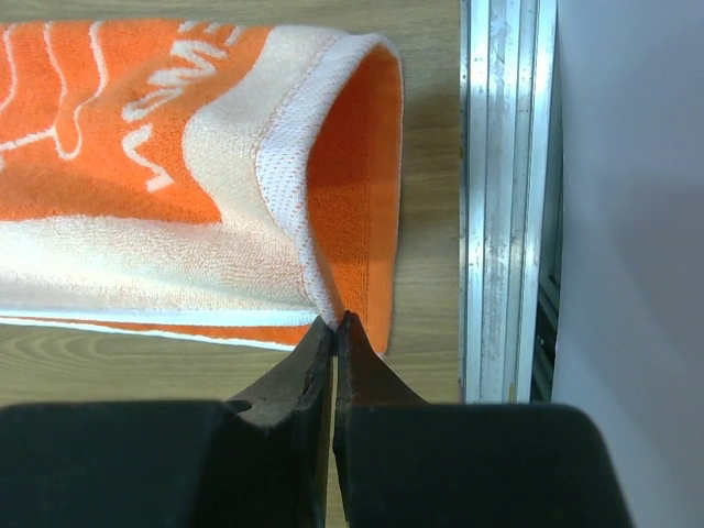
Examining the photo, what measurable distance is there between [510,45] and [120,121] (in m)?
0.191

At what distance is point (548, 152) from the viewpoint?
242 millimetres

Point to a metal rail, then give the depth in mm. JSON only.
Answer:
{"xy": [506, 198], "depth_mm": 247}

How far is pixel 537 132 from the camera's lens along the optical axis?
0.237 metres

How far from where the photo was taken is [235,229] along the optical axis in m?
0.175

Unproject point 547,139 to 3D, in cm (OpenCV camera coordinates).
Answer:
(10.7, -7.1, 23.9)

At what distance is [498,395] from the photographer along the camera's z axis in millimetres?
289

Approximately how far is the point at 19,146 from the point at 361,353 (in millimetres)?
220

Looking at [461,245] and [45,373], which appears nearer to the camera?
[461,245]

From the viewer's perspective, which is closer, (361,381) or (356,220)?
(361,381)

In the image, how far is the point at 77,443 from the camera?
0.032m

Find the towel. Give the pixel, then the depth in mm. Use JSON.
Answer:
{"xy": [165, 198], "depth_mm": 188}

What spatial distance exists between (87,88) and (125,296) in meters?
0.104

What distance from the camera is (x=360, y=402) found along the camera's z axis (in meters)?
0.076

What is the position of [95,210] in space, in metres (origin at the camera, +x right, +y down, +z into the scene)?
(-0.116, -0.025, 0.193)

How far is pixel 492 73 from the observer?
22.2 cm

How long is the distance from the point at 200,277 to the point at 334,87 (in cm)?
9.5

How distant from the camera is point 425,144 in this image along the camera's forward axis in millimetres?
225

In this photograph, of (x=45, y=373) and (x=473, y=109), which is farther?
(x=45, y=373)
